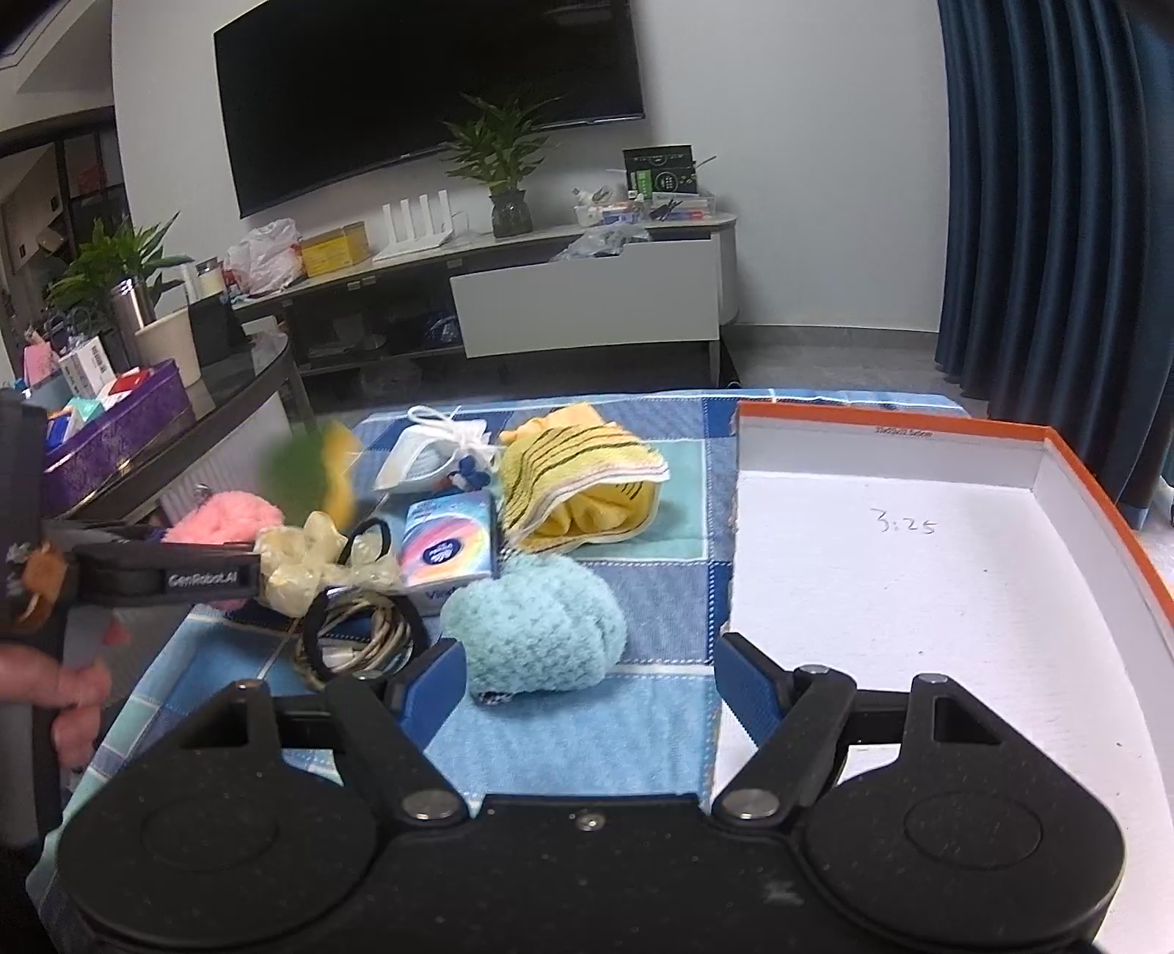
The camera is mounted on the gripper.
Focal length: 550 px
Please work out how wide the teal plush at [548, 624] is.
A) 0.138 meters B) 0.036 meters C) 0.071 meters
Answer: C)
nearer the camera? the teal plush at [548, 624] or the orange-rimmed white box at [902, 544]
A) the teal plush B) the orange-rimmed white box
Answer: A)
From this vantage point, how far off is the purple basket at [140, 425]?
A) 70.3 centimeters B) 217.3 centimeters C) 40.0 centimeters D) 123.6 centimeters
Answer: C)
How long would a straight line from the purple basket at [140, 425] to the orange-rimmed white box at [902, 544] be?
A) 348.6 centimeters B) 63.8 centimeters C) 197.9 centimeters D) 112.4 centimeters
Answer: B)
